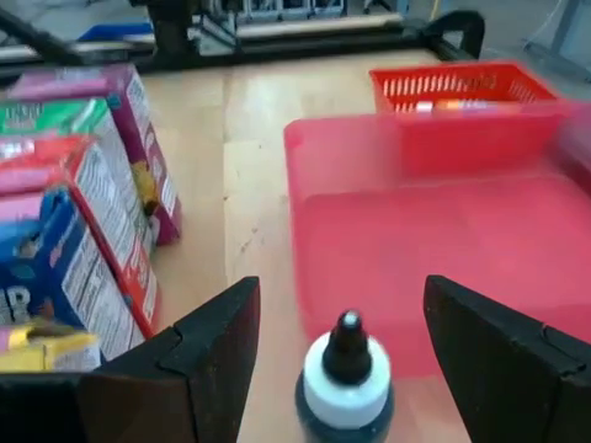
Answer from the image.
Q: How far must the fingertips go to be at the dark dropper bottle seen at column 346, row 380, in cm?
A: Around 2.9 cm
